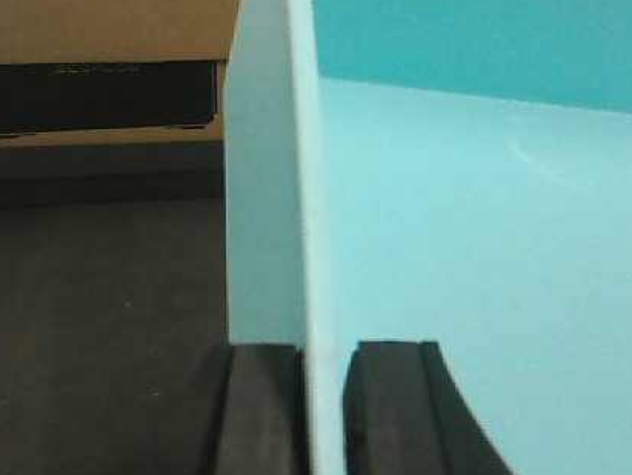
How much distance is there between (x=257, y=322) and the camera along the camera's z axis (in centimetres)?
15.8

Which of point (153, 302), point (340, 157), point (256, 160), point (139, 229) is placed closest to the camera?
point (256, 160)

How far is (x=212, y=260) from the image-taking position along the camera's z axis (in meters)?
0.80

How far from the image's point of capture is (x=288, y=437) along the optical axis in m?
0.09

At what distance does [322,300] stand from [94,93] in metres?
0.72

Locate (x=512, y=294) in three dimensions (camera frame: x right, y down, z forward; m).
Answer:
(0.056, 0.016, 0.221)

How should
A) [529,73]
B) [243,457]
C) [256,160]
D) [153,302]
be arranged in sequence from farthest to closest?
[153,302] > [529,73] > [256,160] > [243,457]

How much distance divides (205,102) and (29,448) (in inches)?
15.18

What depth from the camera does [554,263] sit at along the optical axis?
0.758 ft

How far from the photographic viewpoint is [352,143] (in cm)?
23.2

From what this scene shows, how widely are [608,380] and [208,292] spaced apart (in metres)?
0.57

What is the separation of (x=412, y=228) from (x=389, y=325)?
3.3cm

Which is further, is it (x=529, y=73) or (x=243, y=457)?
(x=529, y=73)

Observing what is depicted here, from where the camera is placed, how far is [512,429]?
0.666 ft

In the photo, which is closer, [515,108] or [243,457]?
[243,457]

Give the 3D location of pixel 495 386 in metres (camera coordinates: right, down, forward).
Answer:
(0.048, 0.039, 0.207)

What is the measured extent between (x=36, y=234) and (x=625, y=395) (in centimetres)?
70.1

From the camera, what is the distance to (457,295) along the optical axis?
0.704 feet

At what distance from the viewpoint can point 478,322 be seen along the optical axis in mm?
214

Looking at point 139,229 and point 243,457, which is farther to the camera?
point 139,229

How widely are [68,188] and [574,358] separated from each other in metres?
0.66

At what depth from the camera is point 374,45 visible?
0.767 feet

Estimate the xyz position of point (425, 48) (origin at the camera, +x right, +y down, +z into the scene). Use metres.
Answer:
(0.034, -0.059, 0.236)
